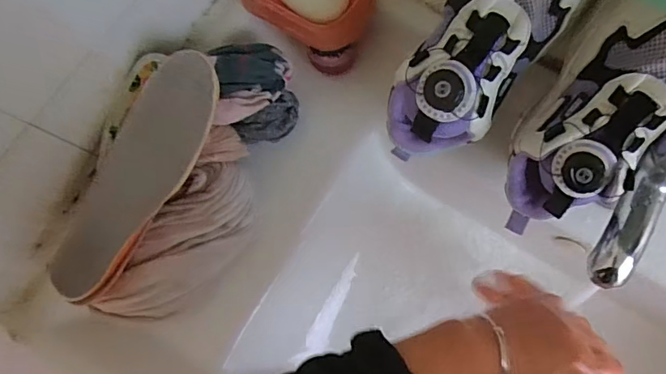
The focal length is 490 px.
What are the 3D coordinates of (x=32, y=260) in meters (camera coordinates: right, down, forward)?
(-0.261, 0.064, 0.473)

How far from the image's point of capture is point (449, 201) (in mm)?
567

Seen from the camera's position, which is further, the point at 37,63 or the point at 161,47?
the point at 161,47

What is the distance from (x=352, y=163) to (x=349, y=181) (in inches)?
0.74

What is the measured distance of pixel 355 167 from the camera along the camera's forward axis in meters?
0.509

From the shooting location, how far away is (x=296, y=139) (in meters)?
0.485

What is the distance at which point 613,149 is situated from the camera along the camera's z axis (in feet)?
1.002

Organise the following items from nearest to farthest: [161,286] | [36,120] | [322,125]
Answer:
[36,120] < [161,286] < [322,125]

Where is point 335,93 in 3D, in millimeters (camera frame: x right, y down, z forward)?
(4, -94, 494)

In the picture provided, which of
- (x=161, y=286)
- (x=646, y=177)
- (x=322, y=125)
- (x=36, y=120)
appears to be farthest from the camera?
(x=322, y=125)

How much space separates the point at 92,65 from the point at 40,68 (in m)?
0.044

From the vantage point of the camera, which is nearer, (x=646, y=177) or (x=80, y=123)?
(x=646, y=177)

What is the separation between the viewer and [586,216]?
1.429 ft

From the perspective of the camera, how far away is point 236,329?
0.472 metres

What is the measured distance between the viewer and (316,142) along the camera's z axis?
0.492 metres

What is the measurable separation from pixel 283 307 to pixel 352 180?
143mm

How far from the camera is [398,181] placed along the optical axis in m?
0.541

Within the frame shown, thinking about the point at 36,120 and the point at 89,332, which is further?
the point at 89,332

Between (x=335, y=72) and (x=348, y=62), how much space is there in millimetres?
17

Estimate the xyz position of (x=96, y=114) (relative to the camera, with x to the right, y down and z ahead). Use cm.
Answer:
(-19.6, -6.2, 44.3)

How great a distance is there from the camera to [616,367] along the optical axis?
360mm

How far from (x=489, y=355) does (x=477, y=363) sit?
13 mm

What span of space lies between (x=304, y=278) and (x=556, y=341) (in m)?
0.247
